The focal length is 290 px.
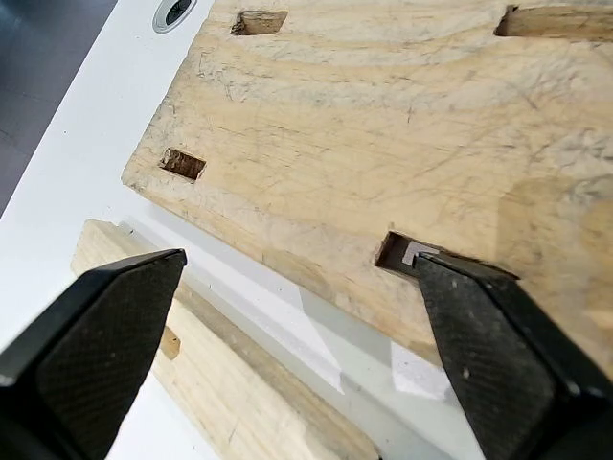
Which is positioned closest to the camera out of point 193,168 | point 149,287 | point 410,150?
point 149,287

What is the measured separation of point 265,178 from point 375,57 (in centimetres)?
7.0

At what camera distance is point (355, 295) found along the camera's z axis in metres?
0.101

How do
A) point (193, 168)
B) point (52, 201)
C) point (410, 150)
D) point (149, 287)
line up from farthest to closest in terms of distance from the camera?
1. point (52, 201)
2. point (193, 168)
3. point (410, 150)
4. point (149, 287)

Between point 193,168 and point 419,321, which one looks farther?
point 193,168

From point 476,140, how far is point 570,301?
5.5 cm

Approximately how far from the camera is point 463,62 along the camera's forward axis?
0.106 metres

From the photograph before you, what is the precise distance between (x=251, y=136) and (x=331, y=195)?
0.195ft

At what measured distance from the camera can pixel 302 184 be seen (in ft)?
0.404

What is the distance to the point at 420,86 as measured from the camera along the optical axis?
0.362ft

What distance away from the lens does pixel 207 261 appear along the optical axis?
0.572ft

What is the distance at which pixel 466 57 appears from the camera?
10.5 centimetres

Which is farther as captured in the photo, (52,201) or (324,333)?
(52,201)

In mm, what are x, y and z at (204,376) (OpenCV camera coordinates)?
(-43, 55, 122)

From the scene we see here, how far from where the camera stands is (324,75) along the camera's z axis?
13.4 centimetres

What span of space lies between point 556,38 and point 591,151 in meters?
0.043

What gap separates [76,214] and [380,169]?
0.910 feet

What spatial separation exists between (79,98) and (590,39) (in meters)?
0.437

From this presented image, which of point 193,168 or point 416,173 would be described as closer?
point 416,173

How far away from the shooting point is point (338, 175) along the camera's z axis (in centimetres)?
11.6

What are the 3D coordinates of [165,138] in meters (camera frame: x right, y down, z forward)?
(-0.088, -0.066, 0.179)

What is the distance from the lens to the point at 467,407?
6.8 cm

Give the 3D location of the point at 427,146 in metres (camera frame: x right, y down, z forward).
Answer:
(0.043, -0.035, 0.104)
